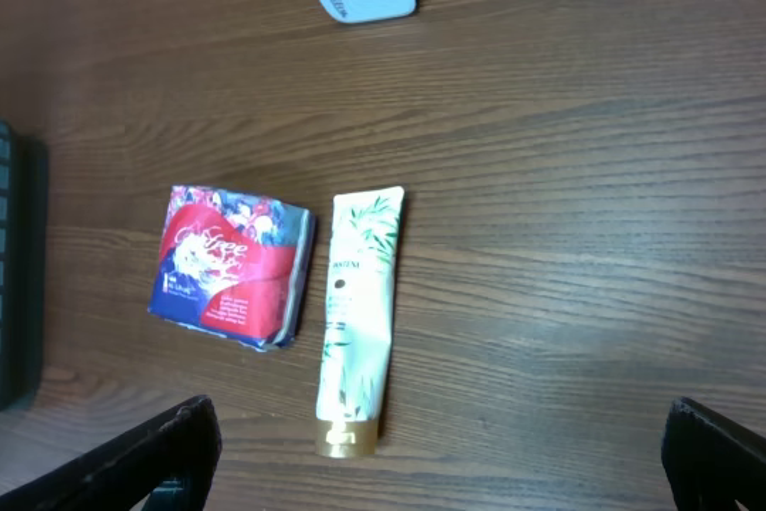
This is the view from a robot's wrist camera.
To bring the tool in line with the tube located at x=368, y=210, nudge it left.
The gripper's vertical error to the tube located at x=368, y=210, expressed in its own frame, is 0.055 metres down.
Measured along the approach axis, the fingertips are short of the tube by 0.290 metres.
